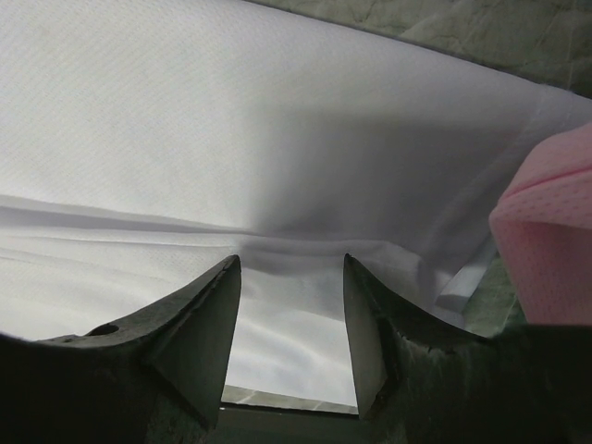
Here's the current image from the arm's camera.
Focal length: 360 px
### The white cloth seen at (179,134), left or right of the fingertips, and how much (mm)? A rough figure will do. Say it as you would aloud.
left by thirty-nine millimetres

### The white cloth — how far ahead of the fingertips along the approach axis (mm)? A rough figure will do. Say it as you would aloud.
twenty-four millimetres

